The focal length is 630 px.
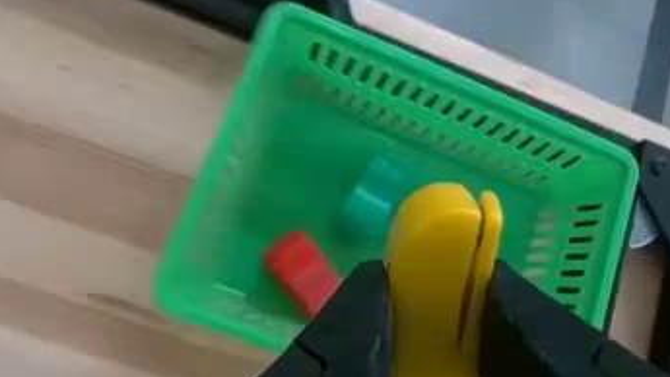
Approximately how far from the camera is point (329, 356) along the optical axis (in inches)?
2.80

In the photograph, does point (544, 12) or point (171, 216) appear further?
point (544, 12)

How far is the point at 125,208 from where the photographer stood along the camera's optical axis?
0.257 m

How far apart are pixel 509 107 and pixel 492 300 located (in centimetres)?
15.5

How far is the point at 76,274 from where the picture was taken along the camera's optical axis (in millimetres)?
250

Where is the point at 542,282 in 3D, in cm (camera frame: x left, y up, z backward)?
(-8.7, -3.9, -25.9)

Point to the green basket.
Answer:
[387, 226]

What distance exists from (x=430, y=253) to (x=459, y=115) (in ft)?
0.503

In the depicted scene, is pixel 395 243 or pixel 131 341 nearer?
pixel 395 243

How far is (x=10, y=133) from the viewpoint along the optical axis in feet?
0.833

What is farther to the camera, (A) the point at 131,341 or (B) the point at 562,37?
(B) the point at 562,37

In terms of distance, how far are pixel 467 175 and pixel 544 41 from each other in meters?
1.073

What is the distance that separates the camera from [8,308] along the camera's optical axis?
24.4 centimetres

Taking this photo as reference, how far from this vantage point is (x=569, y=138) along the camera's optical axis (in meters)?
0.234

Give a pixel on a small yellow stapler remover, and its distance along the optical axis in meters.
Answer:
[437, 271], 0.101 meters

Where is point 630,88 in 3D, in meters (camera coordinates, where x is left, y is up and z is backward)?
(-0.615, 0.208, -1.264)

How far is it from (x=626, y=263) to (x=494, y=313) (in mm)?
231

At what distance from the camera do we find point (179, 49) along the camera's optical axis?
0.888 feet

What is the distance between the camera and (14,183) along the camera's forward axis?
25.1 centimetres
